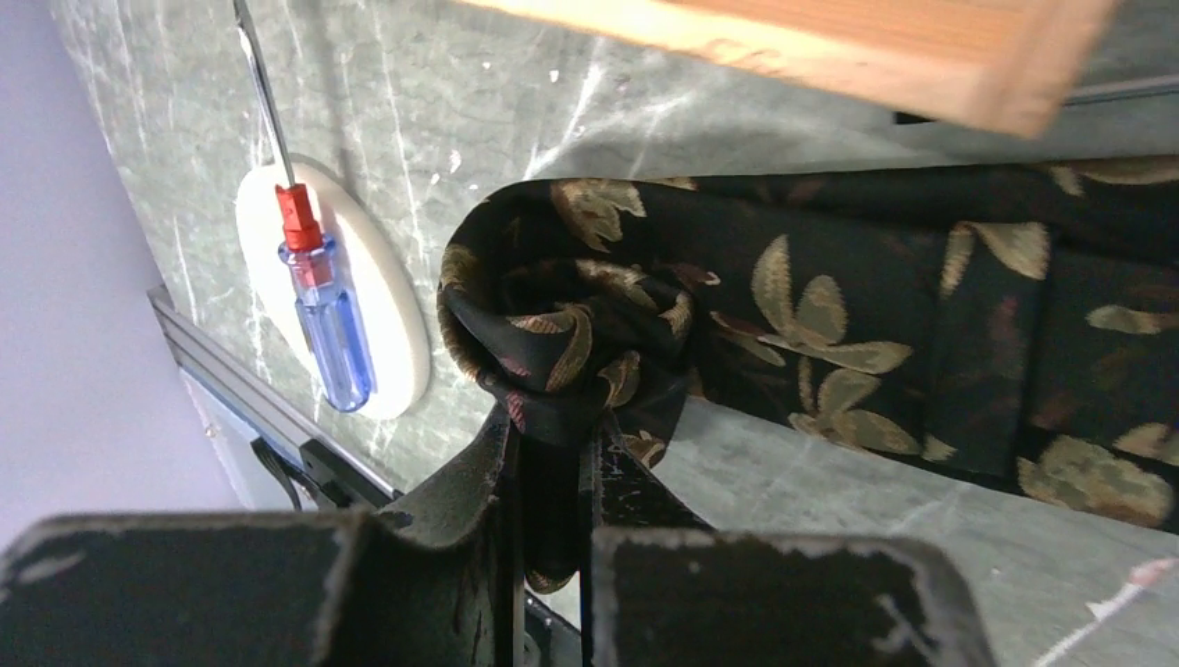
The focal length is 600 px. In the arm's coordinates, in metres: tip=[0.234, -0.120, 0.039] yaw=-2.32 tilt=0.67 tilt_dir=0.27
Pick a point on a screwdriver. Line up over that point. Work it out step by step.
Screwdriver: at (309, 253)
Where the gripper would land: (634, 345)
Error right in the picture: about -0.128 m
Error up in the picture: about 0.003 m
Picture right, in the arm's axes = (cos(yaw), sin(yaw)) = (cos(-2.32), sin(-2.32)) = (-0.681, -0.732)
Picture up, in the arm's axes = (-sin(yaw), cos(yaw)) = (0.732, -0.681)
Move = error right * picture right + error up * picture up = -0.128 * (-0.681, -0.732) + 0.003 * (0.732, -0.681) = (0.089, 0.092) m
Target = tip + move = (0.234, -0.120) + (0.089, 0.092) = (0.323, -0.028) m
Distance to move = sqrt(0.089^2 + 0.092^2) = 0.128 m
Lined up already (within 0.02 m)? 0.128 >= 0.02, so no
